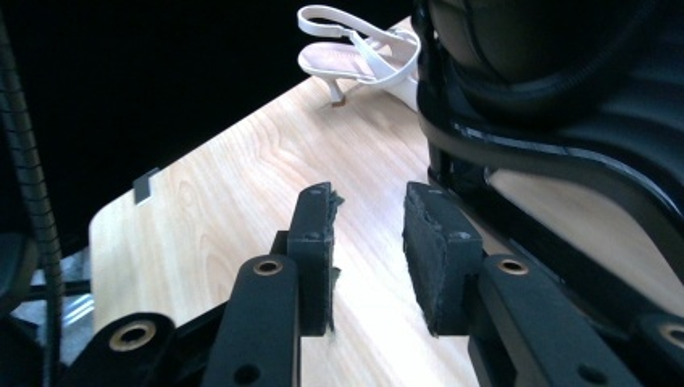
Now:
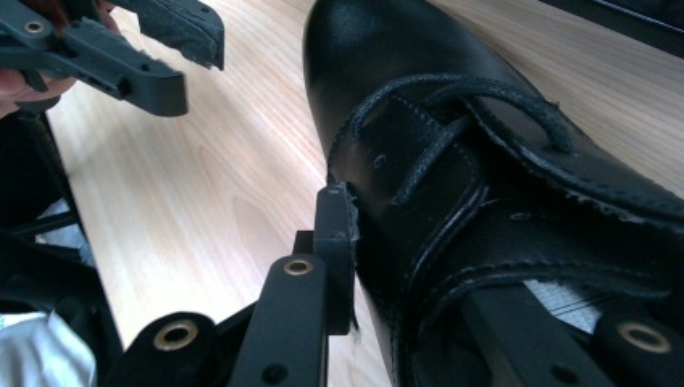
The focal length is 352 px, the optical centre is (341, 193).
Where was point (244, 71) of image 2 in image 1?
hidden
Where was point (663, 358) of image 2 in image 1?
on the gripper
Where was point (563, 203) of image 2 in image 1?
moved
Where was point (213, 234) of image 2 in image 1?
out of view
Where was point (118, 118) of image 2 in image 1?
[160, 269]
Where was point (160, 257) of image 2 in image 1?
out of view
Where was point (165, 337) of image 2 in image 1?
on the gripper
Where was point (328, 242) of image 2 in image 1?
on the gripper
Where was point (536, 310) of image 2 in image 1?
on the gripper
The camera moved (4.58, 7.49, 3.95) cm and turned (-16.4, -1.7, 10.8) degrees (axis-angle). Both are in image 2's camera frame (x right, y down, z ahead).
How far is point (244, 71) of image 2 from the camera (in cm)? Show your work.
In image 1: hidden, so can't triangulate
Estimated depth ≈ 26.9 cm
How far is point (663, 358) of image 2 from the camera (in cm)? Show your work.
In image 1: it moves with the camera, so can't triangulate
Estimated depth ≈ 4.9 cm
